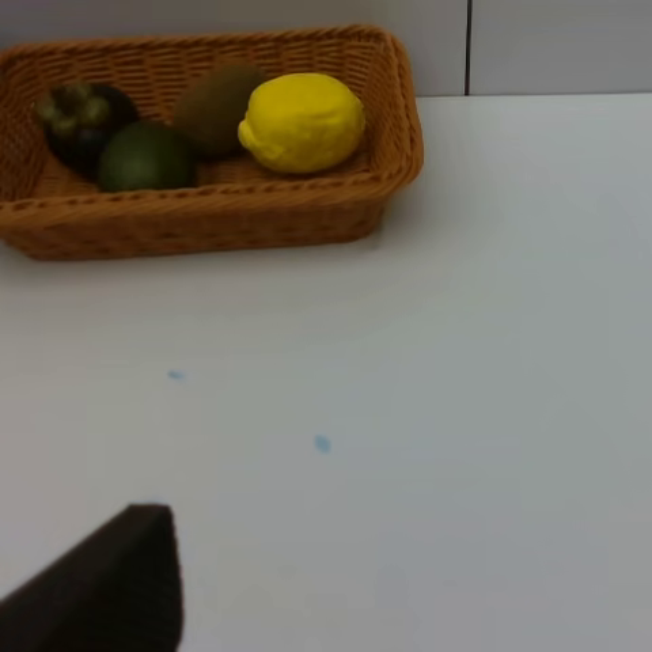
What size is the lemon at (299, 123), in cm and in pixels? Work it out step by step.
True span ~ 8.4 cm
Opposite edges: (241, 123), (364, 123)
Span in the image = 364 - 241 = 123 px
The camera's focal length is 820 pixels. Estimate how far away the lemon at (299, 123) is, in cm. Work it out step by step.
Depth = focal length * true span / span in the image = 820 * 8.4 / 123 = 56.0 cm
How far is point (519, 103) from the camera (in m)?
0.669
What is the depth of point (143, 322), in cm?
50.6
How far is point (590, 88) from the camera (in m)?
0.671
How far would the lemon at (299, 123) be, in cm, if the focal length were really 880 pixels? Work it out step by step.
Depth = focal length * true span / span in the image = 880 * 8.4 / 123 = 60.1 cm
